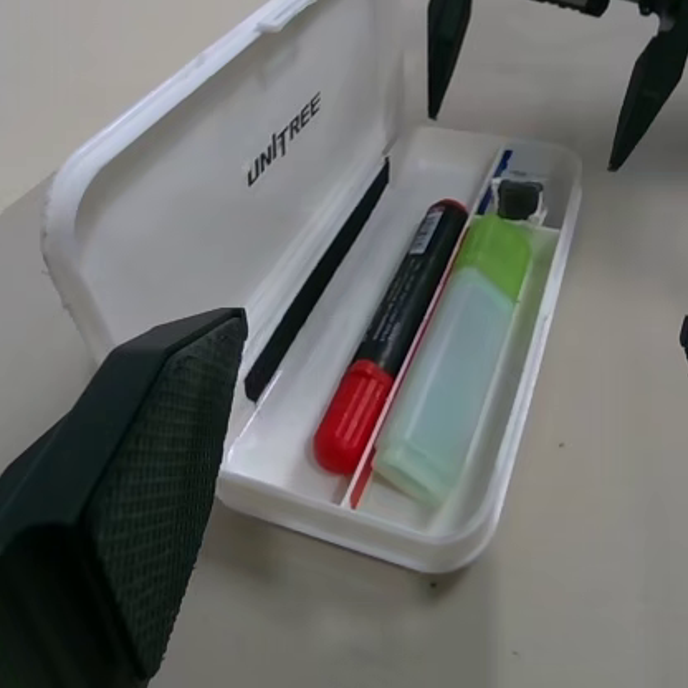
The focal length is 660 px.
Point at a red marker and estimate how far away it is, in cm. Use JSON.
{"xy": [344, 432], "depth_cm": 18.9}
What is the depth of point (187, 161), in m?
0.165
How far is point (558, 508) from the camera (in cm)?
18.4
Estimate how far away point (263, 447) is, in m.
0.201
